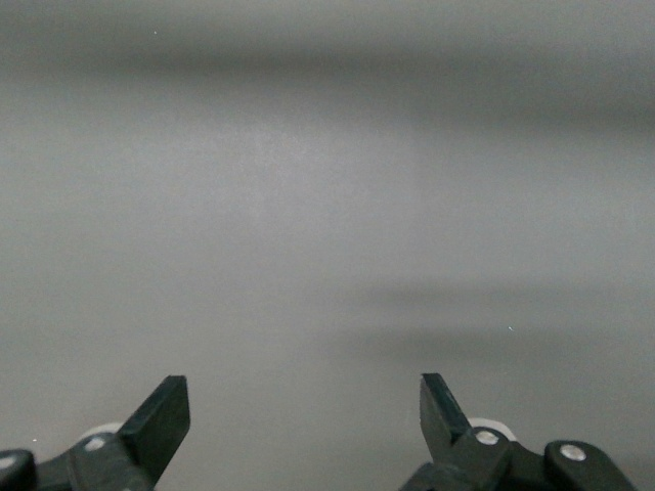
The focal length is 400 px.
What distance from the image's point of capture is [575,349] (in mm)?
544

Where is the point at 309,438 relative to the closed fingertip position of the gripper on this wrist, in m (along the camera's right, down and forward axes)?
(-0.021, 0.214, 0.414)

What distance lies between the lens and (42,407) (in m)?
0.596

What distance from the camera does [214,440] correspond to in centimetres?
58.7

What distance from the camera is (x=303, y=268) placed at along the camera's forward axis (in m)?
0.552

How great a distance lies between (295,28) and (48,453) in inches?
28.43

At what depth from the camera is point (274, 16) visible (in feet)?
1.701

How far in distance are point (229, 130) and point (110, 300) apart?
0.985 feet

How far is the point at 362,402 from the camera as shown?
0.568 meters

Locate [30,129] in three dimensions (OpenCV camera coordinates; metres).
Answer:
(-0.421, -0.169, 0.551)

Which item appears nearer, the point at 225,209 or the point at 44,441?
the point at 225,209

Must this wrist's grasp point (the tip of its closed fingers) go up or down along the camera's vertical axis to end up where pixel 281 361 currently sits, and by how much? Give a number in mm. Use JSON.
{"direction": "down", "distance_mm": 98}

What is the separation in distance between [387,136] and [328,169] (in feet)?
0.295

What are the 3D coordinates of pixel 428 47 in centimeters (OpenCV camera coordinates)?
(12.7, -26.3, 51.2)

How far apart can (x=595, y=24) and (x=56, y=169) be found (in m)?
0.745

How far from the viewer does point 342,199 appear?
53.9 centimetres

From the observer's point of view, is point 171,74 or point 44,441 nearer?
point 171,74

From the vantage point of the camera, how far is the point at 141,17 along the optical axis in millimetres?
528

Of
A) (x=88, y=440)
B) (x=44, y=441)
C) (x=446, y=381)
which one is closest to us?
(x=88, y=440)

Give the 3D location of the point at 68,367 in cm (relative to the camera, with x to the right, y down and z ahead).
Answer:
(-39.2, 17.6, 58.7)

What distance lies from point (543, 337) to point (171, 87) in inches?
24.20

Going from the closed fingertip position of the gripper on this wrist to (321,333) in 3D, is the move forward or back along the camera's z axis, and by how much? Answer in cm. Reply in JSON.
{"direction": "forward", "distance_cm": 39.6}

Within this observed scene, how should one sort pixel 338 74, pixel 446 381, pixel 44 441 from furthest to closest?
pixel 44 441
pixel 446 381
pixel 338 74

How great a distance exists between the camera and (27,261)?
0.572m

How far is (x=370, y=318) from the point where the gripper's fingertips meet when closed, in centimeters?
39.7

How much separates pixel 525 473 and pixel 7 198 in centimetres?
70.3
